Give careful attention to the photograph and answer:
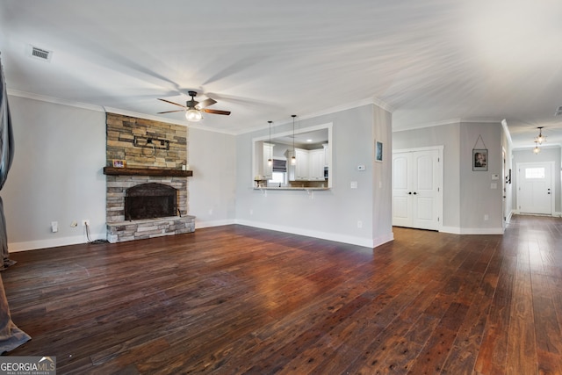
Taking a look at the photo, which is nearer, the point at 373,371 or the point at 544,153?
the point at 373,371

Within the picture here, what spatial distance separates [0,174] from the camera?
2.83 meters

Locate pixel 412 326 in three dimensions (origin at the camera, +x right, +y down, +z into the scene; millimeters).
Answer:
(1058, 1118, 2094)

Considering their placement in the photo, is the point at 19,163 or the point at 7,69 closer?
the point at 7,69

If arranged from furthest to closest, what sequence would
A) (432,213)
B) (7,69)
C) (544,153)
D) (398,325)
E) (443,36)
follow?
(544,153), (432,213), (7,69), (443,36), (398,325)

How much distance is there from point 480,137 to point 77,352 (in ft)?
25.1

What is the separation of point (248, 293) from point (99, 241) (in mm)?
3906

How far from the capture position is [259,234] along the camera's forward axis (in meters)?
5.74

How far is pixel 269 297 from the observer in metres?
2.62

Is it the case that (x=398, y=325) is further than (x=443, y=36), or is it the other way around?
(x=443, y=36)

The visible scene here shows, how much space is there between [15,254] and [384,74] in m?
6.23

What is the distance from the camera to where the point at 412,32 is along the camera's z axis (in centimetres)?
254

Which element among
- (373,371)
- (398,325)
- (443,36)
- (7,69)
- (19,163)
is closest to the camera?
(373,371)

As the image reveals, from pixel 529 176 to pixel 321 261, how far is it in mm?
10672

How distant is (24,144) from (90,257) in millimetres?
2299

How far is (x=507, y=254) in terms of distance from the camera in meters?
4.25

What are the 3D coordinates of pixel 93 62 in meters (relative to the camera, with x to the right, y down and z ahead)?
(-2.30, -1.53, 3.18)

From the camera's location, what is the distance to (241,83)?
387 cm

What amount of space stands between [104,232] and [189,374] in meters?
4.71

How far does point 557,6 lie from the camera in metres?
2.16

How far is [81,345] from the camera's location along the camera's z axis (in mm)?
1836

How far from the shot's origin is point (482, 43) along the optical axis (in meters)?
2.71

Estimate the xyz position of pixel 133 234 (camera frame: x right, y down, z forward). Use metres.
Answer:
(-2.96, 0.93, 5.20)
